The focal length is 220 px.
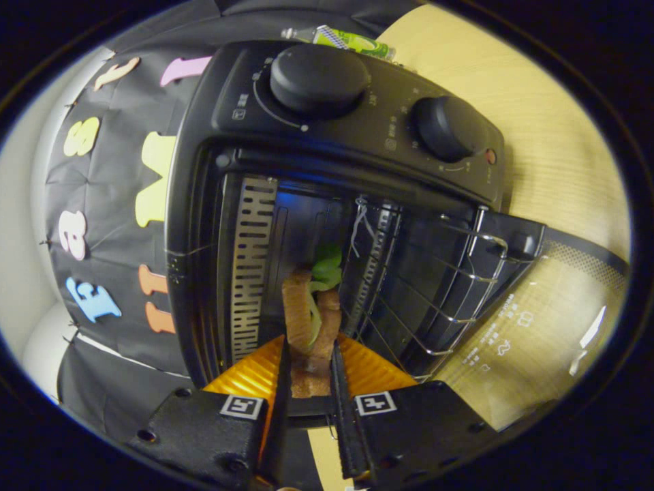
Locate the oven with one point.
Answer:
[343,204]

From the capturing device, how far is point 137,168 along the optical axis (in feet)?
1.48

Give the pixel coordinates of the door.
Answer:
[533, 320]

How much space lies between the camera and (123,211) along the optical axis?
480 millimetres

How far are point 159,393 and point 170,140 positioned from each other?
109.6 cm

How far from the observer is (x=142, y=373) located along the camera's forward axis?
56.8cm

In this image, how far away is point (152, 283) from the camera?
1.811ft

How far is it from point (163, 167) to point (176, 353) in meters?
0.76

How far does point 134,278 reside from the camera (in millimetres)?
542

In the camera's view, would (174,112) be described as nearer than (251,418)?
No

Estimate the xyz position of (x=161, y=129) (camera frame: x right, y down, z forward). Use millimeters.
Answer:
(-467, -402, 424)

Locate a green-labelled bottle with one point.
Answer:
(349, 41)

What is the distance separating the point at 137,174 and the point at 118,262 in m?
0.36

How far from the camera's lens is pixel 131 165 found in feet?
1.45

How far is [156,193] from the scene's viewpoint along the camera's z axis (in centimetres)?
48.1

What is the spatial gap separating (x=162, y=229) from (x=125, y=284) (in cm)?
32.7

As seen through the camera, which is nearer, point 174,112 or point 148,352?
point 174,112

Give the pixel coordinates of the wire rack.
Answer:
(431, 286)

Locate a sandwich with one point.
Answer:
(312, 320)

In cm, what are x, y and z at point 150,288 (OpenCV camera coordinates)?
(-57.7, 15.6, 55.5)

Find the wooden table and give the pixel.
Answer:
(520, 102)

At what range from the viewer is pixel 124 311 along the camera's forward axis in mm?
564

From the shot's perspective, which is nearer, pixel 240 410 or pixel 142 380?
pixel 240 410
